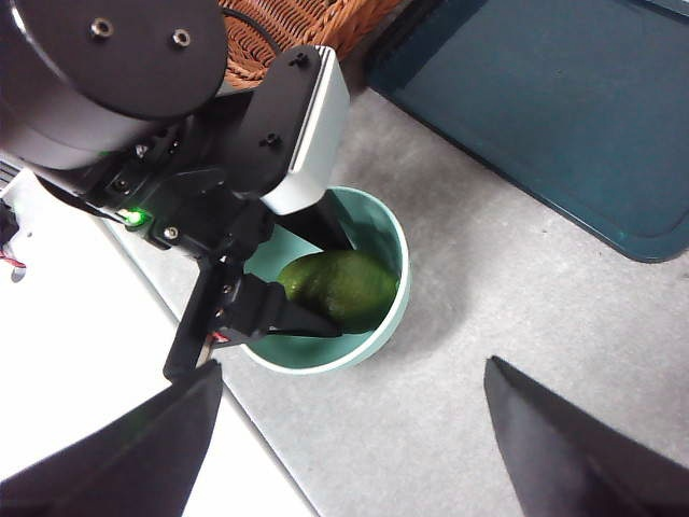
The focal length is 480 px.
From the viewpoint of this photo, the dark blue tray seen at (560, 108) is 33 centimetres away.
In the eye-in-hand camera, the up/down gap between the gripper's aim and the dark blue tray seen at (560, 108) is 5 centimetres up.
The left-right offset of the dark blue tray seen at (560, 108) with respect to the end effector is 14 centimetres to the right.
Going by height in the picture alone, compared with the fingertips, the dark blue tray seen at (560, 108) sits higher.
